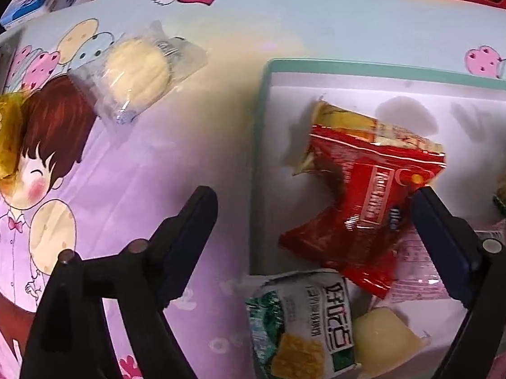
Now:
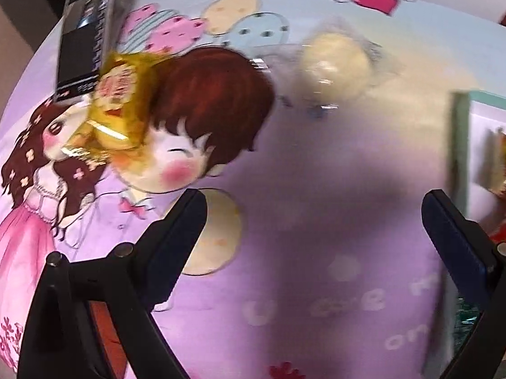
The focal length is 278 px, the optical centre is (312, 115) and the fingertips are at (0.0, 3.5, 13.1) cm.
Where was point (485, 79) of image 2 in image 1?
[319, 46]
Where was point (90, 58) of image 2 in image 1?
out of view
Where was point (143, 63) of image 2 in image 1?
[9, 103]
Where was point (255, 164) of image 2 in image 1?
[81, 174]
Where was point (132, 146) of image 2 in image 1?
[8, 174]
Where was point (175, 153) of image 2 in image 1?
[34, 174]
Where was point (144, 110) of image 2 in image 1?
[12, 142]
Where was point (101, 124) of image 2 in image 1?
out of view
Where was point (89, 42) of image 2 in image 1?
out of view
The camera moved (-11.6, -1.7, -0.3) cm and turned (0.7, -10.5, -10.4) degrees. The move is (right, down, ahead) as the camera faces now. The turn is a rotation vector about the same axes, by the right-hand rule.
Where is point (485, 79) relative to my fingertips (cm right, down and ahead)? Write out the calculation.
Match in image 1: (319, 46)
Lens distortion: too large to triangulate
Estimated depth ≈ 24.2 cm
Right of the camera ≈ 17.7 cm
Down from the camera ≈ -3.7 cm
From the fingertips = (right, down, depth) - fingertips = (17.7, -3.7, 24.2) - (0.0, 3.5, 13.1) = (17.7, -7.2, 11.1) cm
Between the fingers? no
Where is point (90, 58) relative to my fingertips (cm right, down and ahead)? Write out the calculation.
Match in image 1: out of view, so can't triangulate
Estimated depth ≈ 20.6 cm
Right of the camera ≈ -22.0 cm
Down from the camera ≈ -5.7 cm
From the fingertips = (right, down, depth) - fingertips = (-22.0, -5.7, 20.6) - (0.0, 3.5, 13.1) = (-22.0, -9.2, 7.5) cm
Between the fingers? no
